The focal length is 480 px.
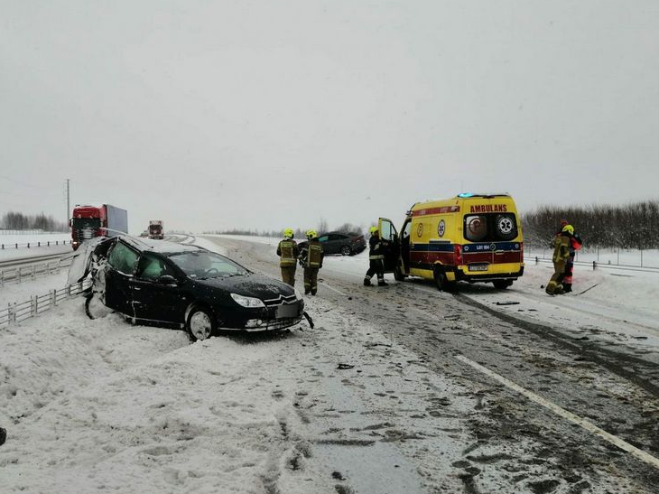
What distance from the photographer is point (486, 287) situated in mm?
15606

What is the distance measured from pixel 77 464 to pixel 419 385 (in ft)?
11.6

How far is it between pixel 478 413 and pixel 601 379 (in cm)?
207

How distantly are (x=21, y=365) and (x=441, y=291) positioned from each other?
36.5 feet

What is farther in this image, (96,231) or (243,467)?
(96,231)

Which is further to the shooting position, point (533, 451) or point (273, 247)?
point (273, 247)

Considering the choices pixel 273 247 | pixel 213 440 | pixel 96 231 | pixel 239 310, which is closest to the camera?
pixel 213 440

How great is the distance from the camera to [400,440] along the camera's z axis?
13.5ft

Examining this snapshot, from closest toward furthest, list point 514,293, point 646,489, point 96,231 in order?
point 646,489 → point 514,293 → point 96,231

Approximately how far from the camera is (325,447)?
3955mm

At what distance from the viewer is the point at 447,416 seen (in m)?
4.60

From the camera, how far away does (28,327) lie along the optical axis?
9516 millimetres

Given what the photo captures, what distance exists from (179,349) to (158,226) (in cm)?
5940

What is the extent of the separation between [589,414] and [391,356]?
2736 mm

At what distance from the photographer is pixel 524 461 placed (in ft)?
12.1

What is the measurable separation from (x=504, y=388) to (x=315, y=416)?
7.22 ft

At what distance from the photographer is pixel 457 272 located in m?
13.6

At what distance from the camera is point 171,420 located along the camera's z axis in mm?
4374

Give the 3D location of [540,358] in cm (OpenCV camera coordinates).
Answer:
(287, 153, 672)

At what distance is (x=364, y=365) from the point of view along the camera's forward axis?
6.45 m

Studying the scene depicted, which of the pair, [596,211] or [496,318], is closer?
[496,318]

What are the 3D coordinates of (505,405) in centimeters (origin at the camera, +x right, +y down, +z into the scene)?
(176, 158, 489)

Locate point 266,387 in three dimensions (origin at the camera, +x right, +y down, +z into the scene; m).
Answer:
(-0.71, 1.60, 5.47)
